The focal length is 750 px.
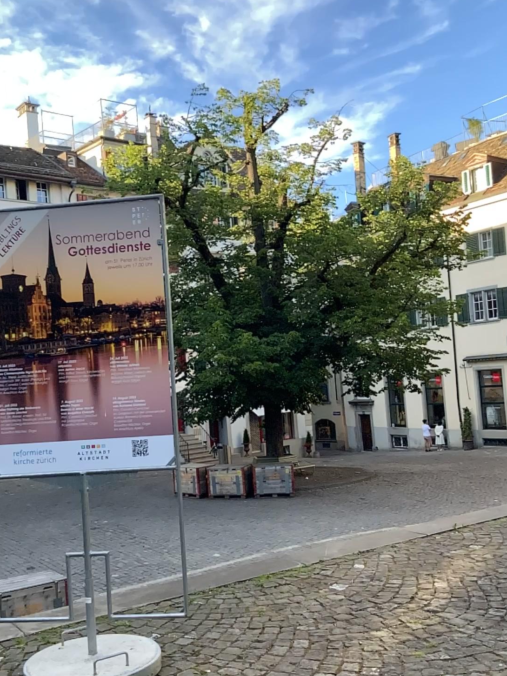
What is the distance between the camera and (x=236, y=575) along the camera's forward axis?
4.79 m

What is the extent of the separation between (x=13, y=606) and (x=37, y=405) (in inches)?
59.8

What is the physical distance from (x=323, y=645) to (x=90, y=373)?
1759 millimetres

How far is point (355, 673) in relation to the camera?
3.30 meters

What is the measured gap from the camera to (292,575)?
483 centimetres

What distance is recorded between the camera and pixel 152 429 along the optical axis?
356cm

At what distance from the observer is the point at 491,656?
3.40 meters

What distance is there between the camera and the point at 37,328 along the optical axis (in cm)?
362

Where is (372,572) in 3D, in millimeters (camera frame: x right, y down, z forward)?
(773, 1524, 4836)

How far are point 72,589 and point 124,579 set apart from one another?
323mm

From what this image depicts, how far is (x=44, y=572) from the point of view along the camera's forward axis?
4882 mm

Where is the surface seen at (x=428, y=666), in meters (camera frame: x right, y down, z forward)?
(0.78, 1.47, 3.33)

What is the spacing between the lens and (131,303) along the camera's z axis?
3.60 metres

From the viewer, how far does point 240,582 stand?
4.75m

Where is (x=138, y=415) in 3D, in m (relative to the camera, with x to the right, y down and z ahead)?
(-0.55, 0.37, 3.59)
